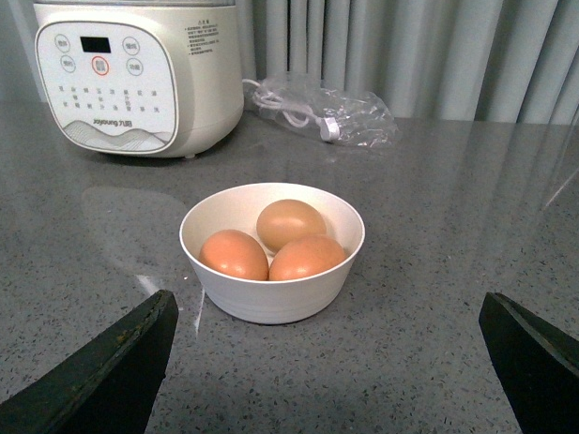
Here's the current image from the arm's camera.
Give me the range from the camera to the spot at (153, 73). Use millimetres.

Approx. 368 mm

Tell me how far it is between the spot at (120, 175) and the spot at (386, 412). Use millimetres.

Approx. 360 mm

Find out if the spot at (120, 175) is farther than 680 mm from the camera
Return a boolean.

False

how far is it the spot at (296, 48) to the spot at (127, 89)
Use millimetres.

Approx. 316 mm

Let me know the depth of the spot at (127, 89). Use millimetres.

Approx. 379 mm

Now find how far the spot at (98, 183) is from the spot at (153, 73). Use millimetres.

Approx. 131 mm

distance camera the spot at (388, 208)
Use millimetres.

Approx. 362 mm

